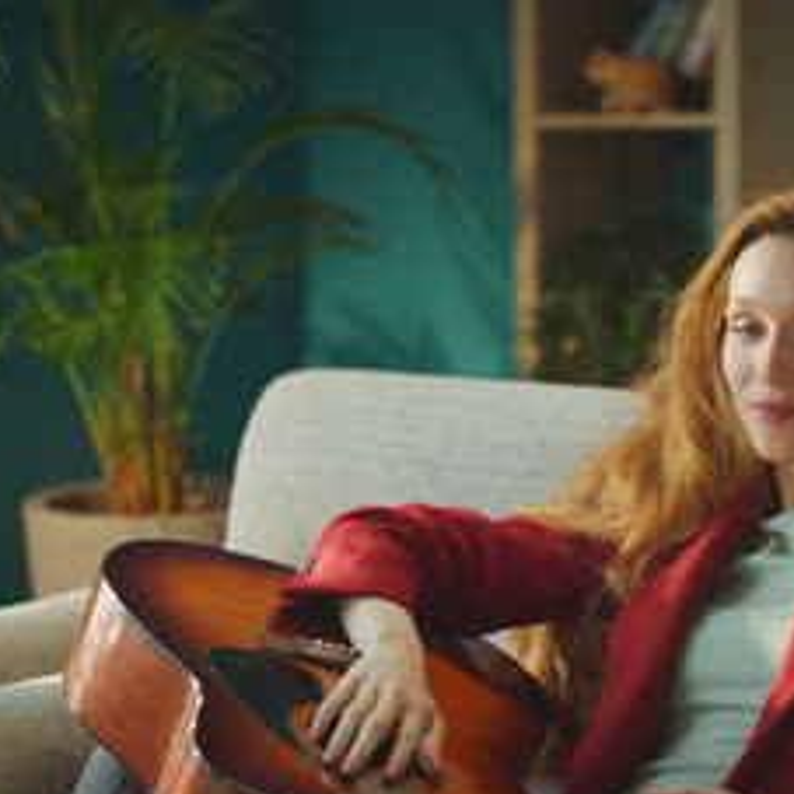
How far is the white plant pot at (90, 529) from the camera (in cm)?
342.6
